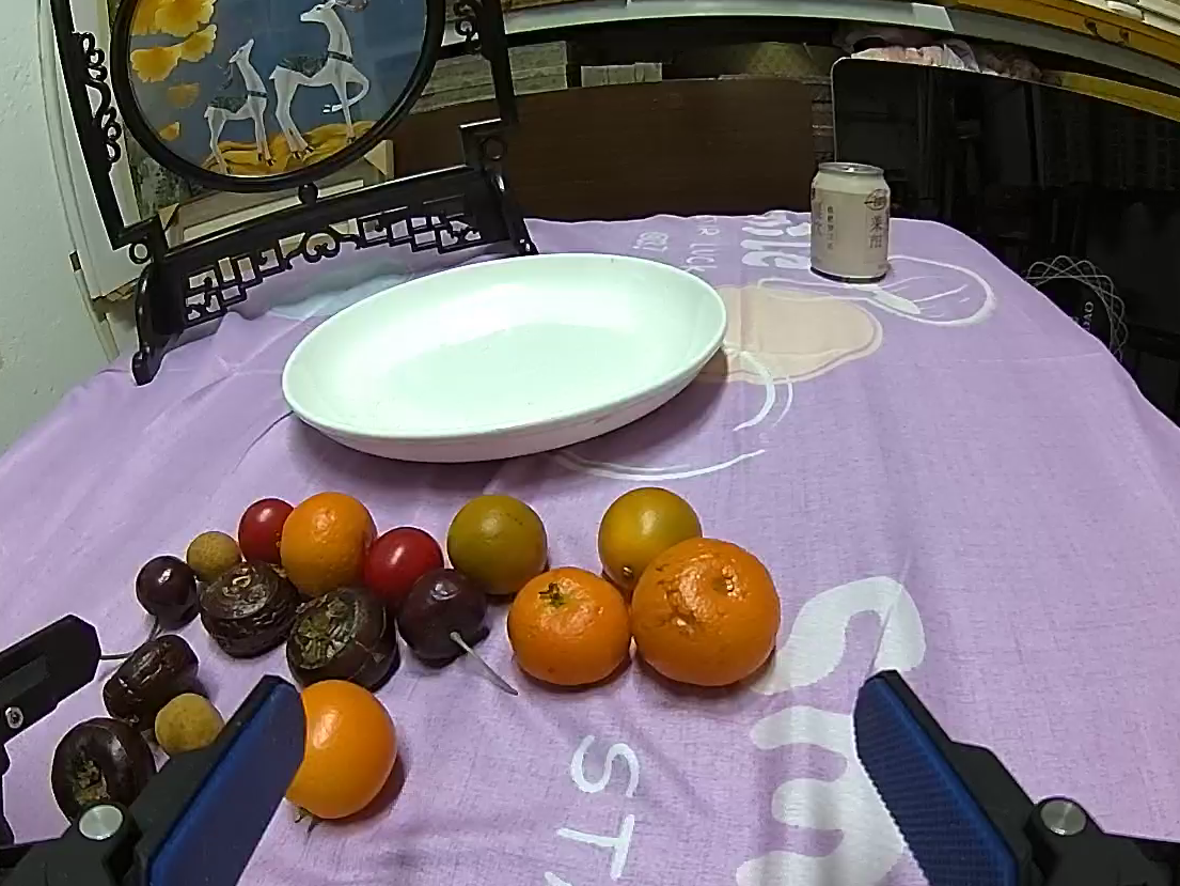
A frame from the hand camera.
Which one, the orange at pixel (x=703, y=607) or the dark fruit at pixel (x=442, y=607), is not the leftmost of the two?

The orange.

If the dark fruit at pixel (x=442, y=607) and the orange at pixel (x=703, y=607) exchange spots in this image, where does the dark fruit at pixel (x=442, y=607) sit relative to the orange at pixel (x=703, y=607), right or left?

Right.

